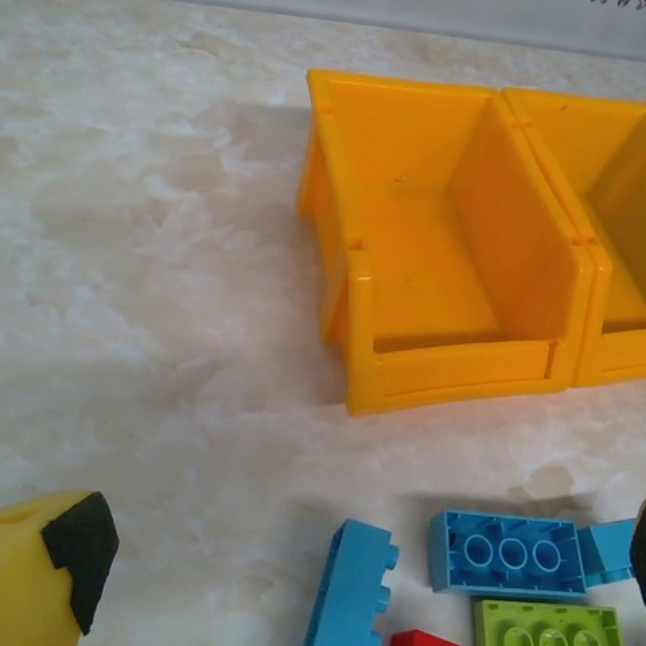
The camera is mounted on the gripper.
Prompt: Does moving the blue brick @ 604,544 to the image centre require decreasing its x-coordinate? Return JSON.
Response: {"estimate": "yes"}

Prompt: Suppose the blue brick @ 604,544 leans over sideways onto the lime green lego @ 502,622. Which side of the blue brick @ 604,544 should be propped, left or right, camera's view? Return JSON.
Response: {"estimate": "left"}

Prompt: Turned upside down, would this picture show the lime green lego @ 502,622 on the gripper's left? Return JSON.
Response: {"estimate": "yes"}

